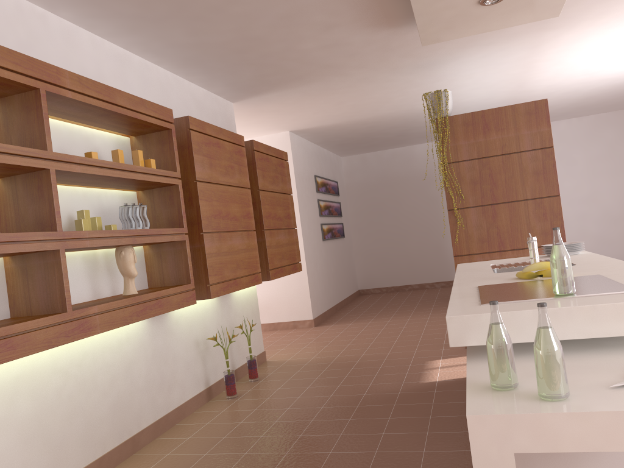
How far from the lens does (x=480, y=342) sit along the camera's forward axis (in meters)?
1.71

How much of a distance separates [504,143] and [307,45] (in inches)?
72.8

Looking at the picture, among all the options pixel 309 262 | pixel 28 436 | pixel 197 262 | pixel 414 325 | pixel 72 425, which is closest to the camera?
pixel 28 436

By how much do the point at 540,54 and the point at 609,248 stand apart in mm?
4887

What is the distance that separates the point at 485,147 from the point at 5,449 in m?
3.93

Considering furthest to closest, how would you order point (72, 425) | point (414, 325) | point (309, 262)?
1. point (309, 262)
2. point (414, 325)
3. point (72, 425)

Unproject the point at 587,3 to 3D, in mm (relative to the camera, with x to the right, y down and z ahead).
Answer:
(1939, -1617, 3800)

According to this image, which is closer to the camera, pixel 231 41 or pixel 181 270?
pixel 181 270

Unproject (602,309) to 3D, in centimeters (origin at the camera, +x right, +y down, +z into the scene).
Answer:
(87, 23, 161)

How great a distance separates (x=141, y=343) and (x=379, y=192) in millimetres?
6753

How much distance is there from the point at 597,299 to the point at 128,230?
83.1 inches

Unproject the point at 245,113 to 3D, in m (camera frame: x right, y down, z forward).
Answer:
(-0.70, -1.26, 5.67)

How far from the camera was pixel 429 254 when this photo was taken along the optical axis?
367 inches

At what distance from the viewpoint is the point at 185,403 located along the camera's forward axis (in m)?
3.71

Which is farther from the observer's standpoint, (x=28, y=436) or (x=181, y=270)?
(x=181, y=270)

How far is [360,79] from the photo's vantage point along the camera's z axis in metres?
4.95

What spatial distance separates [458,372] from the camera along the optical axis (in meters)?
3.95

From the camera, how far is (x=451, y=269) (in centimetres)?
924

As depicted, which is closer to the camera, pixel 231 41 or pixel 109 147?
pixel 109 147

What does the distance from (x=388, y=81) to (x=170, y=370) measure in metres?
3.28

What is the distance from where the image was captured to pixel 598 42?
476 centimetres

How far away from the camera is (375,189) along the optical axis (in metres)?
9.57

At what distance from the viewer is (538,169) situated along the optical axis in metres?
4.45
